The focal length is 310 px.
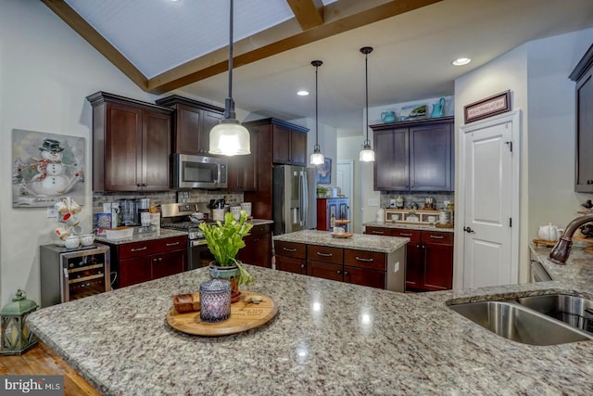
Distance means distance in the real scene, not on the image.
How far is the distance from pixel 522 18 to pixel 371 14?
1.23 metres

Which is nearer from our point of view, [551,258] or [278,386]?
[278,386]

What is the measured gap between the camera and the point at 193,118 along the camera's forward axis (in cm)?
400

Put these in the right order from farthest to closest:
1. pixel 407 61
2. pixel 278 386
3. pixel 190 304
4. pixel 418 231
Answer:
pixel 418 231 > pixel 407 61 > pixel 190 304 > pixel 278 386

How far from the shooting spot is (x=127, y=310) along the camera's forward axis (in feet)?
4.10

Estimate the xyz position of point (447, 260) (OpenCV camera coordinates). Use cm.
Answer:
(185, 76, 382)

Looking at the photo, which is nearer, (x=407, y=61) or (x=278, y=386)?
(x=278, y=386)

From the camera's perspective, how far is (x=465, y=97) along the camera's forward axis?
361cm

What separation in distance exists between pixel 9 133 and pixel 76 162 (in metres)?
0.57

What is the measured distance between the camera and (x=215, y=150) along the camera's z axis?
1572mm

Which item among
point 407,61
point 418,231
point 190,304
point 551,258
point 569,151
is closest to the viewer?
point 190,304

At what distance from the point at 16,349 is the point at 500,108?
470 centimetres

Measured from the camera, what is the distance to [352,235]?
3148 millimetres

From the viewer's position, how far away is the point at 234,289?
132 cm

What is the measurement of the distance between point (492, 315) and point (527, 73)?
2.49 metres

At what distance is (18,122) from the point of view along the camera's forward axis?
113 inches

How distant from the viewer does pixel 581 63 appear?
2.36 meters

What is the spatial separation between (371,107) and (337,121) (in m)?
1.30

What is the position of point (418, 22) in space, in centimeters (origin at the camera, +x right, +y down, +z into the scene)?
(97, -139, 248)

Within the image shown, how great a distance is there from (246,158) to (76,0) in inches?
108

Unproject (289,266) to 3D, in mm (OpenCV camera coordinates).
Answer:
(-68, 676, 3074)

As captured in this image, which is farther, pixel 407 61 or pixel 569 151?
pixel 407 61

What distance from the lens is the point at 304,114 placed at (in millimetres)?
5684
